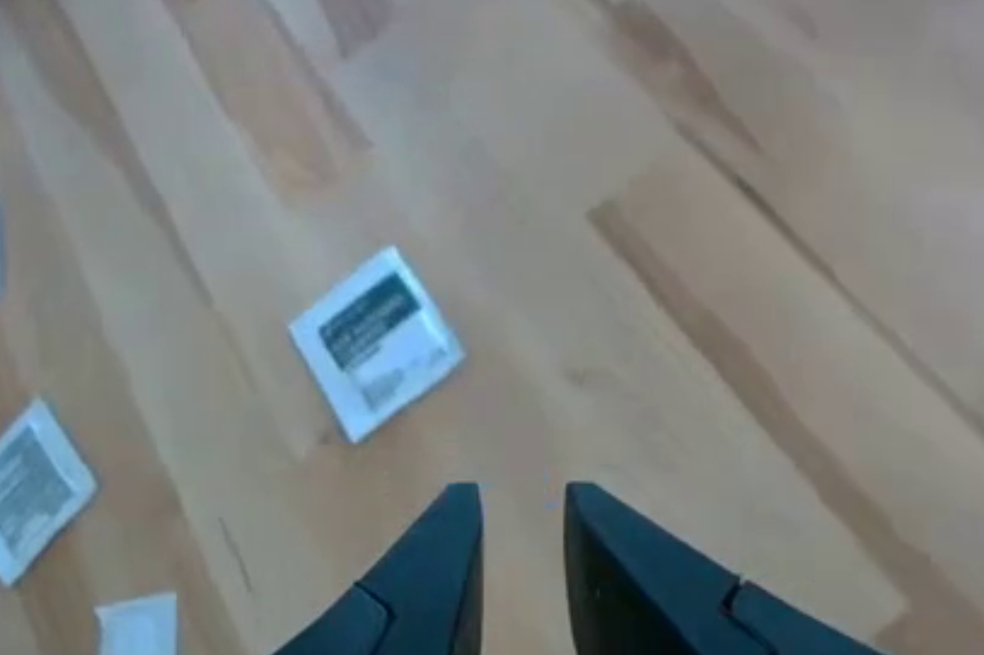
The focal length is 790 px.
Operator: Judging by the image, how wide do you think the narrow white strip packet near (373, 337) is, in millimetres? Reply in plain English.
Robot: A grasp on the narrow white strip packet near (373, 337) requires a jaw opening of about 49 mm.
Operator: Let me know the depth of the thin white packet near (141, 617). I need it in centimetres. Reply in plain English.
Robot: Measured from the camera, the thin white packet near (141, 617) is 27.6 cm away.
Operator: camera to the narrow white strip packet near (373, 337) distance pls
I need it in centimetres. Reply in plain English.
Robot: The narrow white strip packet near (373, 337) lies at roughly 28.0 cm from the camera.
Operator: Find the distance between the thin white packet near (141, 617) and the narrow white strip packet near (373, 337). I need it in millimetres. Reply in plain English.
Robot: The thin white packet near (141, 617) and the narrow white strip packet near (373, 337) sit about 129 mm from each other.
